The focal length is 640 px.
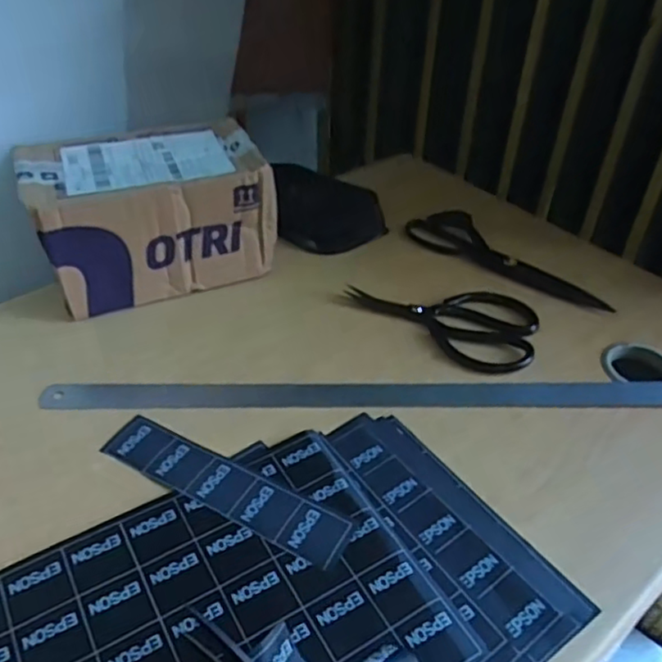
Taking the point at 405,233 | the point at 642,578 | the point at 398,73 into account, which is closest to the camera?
the point at 642,578

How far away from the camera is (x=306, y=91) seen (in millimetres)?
1164

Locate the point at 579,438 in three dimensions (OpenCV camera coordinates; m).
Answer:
(0.199, 0.086, 0.515)

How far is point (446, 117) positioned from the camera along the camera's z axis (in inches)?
39.66

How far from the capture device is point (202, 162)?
620mm

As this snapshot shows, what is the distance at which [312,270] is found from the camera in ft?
2.271

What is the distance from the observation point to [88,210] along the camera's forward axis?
56.0 cm

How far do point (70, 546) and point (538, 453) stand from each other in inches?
13.86

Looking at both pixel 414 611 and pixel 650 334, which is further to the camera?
pixel 650 334

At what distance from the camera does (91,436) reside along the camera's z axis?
51.7 cm

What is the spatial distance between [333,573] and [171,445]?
0.169 m

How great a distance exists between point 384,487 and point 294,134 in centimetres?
88.2

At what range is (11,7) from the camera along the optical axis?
0.710m

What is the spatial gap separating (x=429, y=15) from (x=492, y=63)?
131 millimetres

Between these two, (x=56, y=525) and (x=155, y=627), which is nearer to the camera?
(x=155, y=627)

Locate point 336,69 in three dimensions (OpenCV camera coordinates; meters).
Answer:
(0.009, -0.457, 1.122)

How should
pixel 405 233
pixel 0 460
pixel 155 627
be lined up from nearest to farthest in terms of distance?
pixel 155 627 < pixel 0 460 < pixel 405 233

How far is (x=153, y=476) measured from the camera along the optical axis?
0.487m

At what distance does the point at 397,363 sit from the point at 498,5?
572 millimetres

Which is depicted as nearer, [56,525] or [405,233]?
[56,525]

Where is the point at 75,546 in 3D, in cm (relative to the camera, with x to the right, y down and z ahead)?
(-17.5, 14.8, 44.0)

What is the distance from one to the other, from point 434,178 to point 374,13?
1.207 ft

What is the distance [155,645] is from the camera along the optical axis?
0.392 m
